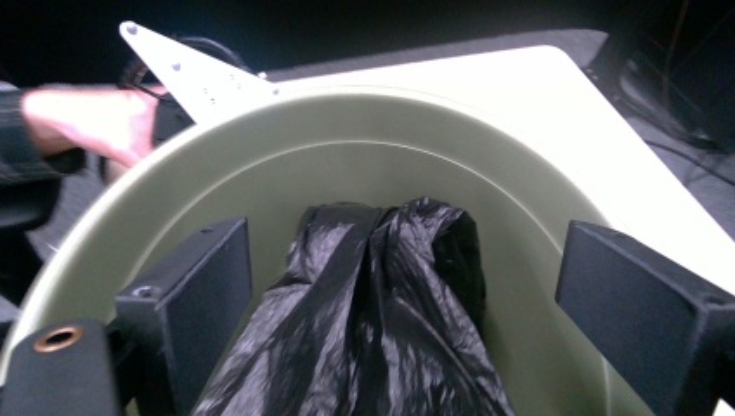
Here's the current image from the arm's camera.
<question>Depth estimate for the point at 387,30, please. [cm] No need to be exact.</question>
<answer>Approx. 120 centimeters</answer>
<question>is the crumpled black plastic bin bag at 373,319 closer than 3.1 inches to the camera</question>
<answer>No</answer>
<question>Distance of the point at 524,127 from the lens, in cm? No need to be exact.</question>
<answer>Approx. 45 centimeters</answer>
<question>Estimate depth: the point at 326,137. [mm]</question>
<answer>Approx. 198 millimeters</answer>
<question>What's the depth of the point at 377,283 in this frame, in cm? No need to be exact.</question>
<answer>Approx. 13 centimeters</answer>
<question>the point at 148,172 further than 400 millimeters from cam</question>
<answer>No</answer>
